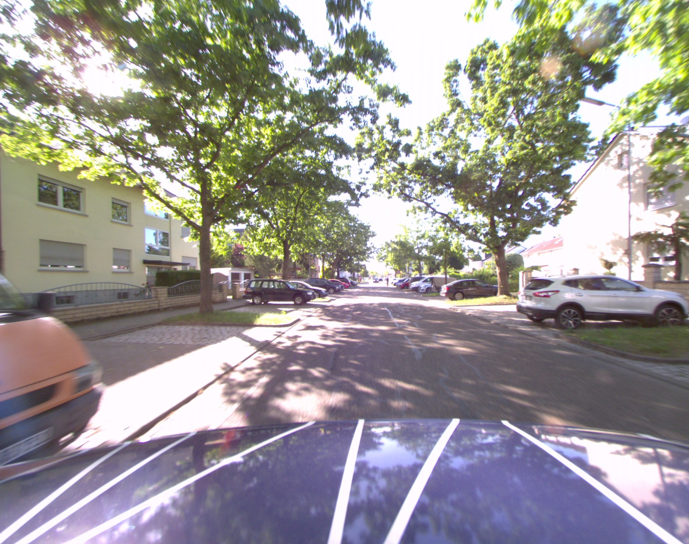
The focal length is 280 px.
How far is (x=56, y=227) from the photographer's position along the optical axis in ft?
44.1

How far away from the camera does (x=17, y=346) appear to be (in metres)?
2.36

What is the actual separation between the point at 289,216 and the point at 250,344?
11202 mm

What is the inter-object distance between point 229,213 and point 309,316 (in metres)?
5.60

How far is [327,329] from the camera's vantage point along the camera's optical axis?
30.8 feet

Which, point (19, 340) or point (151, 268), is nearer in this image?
point (19, 340)

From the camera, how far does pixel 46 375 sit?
2.27 metres

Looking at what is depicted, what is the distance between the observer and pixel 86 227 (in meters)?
14.8

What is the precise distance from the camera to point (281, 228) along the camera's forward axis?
20.8 metres

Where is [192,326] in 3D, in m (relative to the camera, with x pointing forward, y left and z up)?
(9.68, 5.18, -1.84)

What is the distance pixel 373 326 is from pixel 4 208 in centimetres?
1496

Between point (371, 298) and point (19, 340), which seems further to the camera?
point (371, 298)

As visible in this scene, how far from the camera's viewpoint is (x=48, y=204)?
51.2 feet

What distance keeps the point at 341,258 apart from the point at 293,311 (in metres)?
33.6

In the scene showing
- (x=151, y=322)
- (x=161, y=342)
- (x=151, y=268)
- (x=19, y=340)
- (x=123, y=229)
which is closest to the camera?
(x=19, y=340)

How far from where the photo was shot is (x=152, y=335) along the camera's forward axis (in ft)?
28.7

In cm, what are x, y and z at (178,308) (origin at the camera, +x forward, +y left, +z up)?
(1388, 805, -175)

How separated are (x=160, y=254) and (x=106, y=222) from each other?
5207 mm

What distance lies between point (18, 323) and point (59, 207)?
17976 mm

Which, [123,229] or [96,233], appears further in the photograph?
[123,229]

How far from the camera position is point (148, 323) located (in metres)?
10.2

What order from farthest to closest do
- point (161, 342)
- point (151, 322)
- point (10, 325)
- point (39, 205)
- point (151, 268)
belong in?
point (151, 268), point (39, 205), point (151, 322), point (161, 342), point (10, 325)

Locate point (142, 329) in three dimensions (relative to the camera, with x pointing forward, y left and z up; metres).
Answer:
(9.10, 6.38, -1.83)
